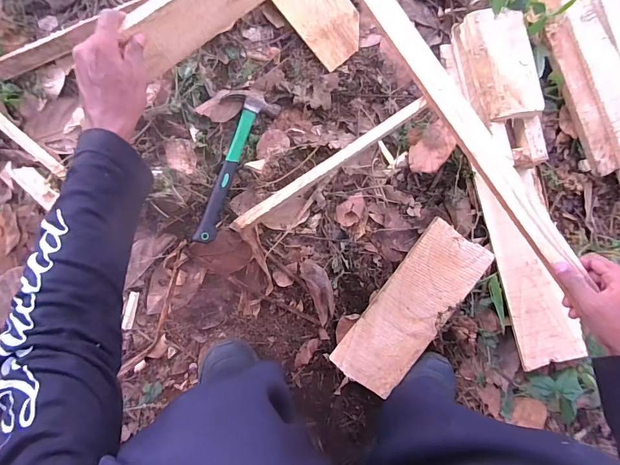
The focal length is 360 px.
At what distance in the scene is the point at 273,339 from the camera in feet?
2.062

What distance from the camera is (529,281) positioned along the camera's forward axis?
25.36 inches

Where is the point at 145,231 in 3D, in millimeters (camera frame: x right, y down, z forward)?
(-272, -2, 597)

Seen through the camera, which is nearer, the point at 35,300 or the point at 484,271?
the point at 35,300

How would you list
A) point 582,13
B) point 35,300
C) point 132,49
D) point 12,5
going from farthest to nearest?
point 582,13 → point 12,5 → point 132,49 → point 35,300

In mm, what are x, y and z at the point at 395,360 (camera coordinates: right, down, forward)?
(146, 220, 622)

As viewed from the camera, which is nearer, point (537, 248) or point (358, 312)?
point (537, 248)

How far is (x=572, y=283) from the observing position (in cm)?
41.0

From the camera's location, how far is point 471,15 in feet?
1.970

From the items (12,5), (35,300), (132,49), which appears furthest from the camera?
(12,5)

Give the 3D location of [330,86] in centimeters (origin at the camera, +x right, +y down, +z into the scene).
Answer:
(3.6, -25.3, 62.7)

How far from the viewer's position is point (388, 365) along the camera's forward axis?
0.621 m

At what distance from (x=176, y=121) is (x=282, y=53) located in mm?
216

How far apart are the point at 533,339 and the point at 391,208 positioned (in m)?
0.330

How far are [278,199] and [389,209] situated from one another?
0.957 ft

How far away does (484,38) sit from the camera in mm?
589

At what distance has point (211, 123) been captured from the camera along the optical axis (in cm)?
59.3

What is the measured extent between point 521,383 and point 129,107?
29.91 inches

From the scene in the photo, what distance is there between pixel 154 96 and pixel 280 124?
208mm

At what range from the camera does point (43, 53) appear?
1.852ft

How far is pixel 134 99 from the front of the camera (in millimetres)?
414

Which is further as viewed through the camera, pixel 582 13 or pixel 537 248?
pixel 582 13

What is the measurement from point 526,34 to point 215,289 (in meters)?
0.662
